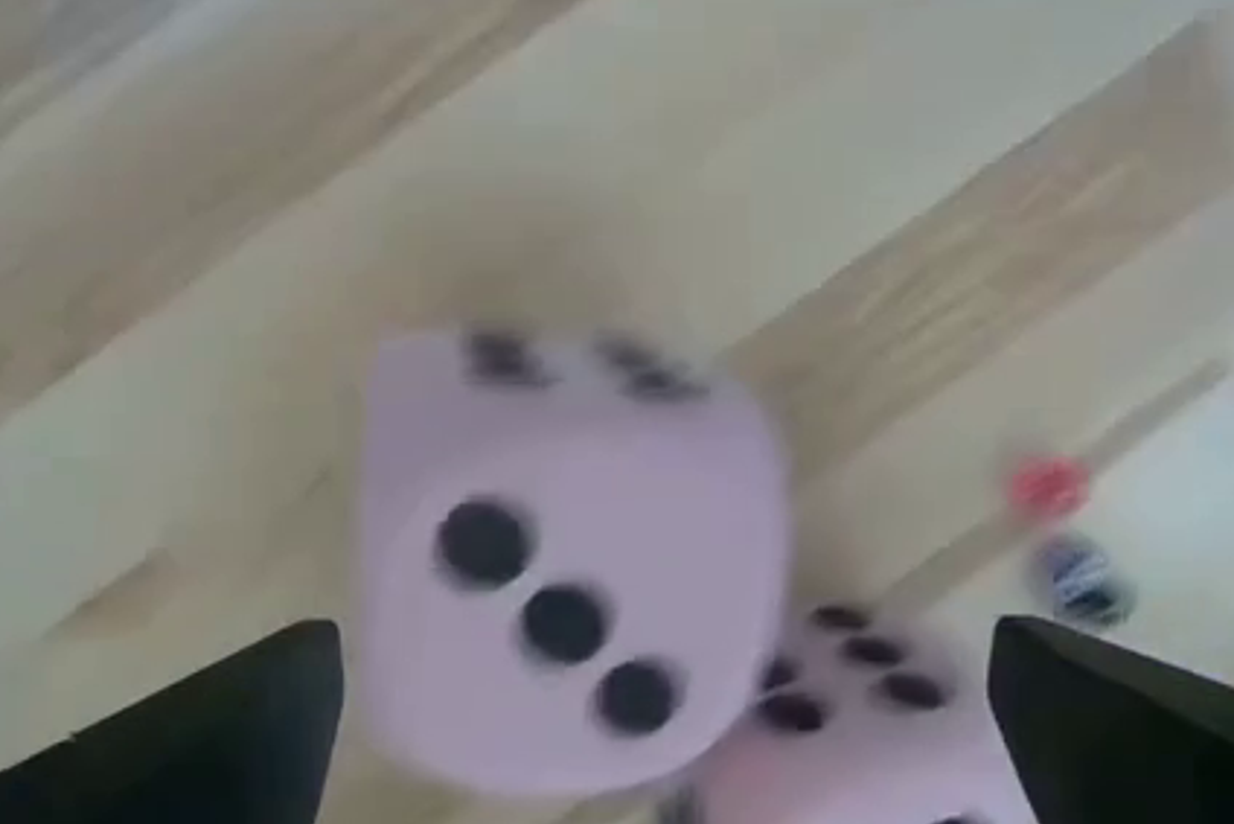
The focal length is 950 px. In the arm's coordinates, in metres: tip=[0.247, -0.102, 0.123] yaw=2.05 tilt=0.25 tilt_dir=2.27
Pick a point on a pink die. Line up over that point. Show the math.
Pink die: pixel (571, 467)
Going straight down, the gripper lands at: (575, 517)
Gap right in the image ≈ 0.000 m
Gap up in the image ≈ 0.009 m
Image right, in the arm's axes = (cos(yaw), sin(yaw)) = (cos(2.05), sin(2.05)) = (-0.461, 0.887)
Image up, in the arm's axes = (-sin(yaw), cos(yaw)) = (-0.887, -0.461)
Move = gap right × image right + gap up × image up = 0.000 × (-0.461, 0.887) + 0.009 × (-0.887, -0.461) = (-0.008, -0.004) m
New position = tip + move = (0.247, -0.102) + (-0.008, -0.004) = (0.239, -0.106) m
Length of the move = √((-0.008)² + (-0.004)²) = 0.009 m
Already lined up (within 0.02 m)? 0.009 < 0.02, so yes
